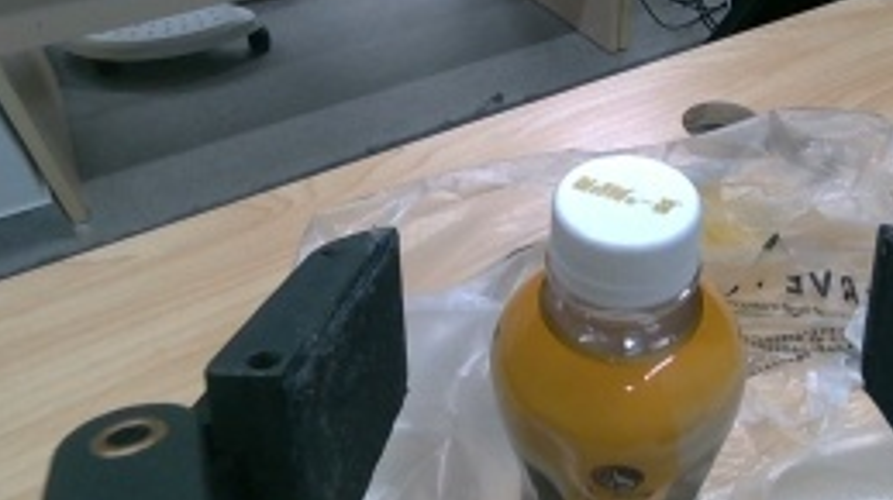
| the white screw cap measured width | 1.1 inches |
